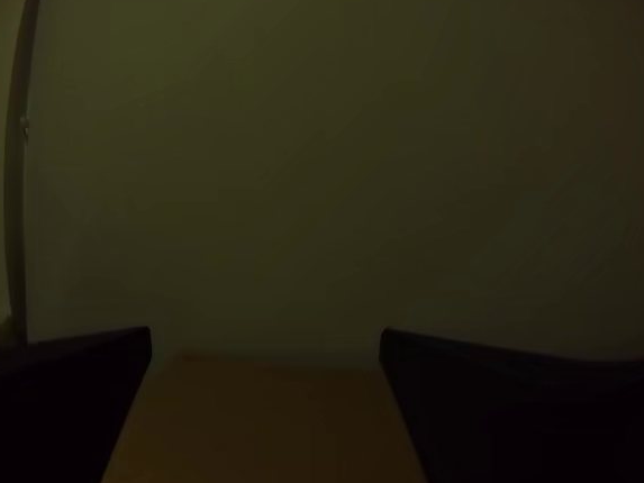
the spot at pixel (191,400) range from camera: 43.5 centimetres
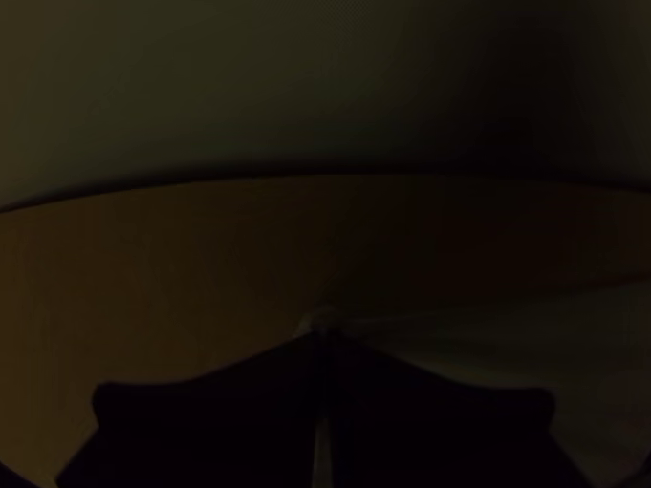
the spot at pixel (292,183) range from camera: 15.6 centimetres
